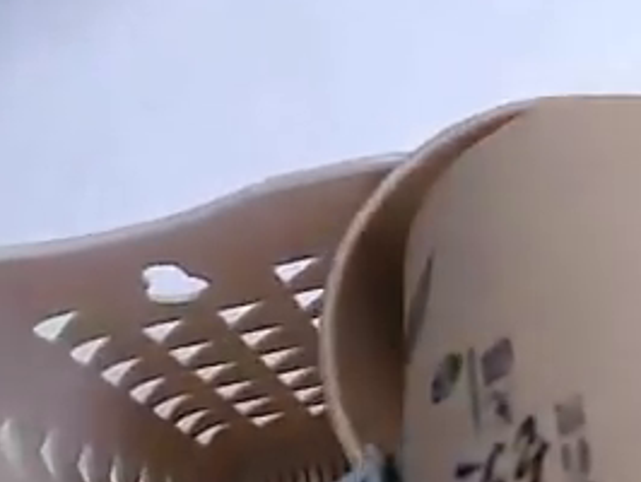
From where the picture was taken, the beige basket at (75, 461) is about 23.9 centimeters away.
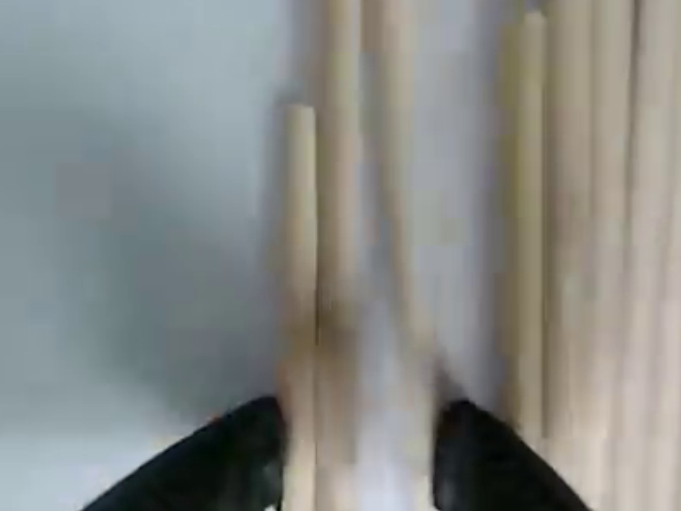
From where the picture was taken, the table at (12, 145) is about 12.5 centimeters away.
